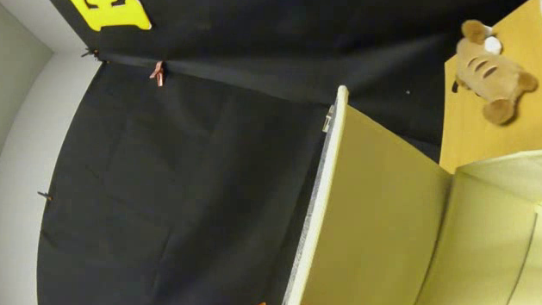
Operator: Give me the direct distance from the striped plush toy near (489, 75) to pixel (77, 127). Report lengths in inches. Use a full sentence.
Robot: Measured point to point, the striped plush toy near (489, 75) and pixel (77, 127) are 58.3in apart.
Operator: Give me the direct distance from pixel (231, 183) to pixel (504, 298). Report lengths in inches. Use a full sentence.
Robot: Measured point to point, pixel (231, 183) and pixel (504, 298) are 34.7in apart.
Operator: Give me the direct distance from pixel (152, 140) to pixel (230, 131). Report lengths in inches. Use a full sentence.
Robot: Measured point to point, pixel (152, 140) and pixel (230, 131) are 12.7in apart.
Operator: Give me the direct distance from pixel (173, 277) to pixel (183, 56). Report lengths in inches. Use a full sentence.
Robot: Measured point to point, pixel (173, 277) and pixel (183, 56) are 39.2in apart.
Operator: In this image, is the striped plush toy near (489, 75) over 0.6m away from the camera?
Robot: No.
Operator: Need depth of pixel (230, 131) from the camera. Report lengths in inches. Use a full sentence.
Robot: Pixel (230, 131) sits 40.9in from the camera.
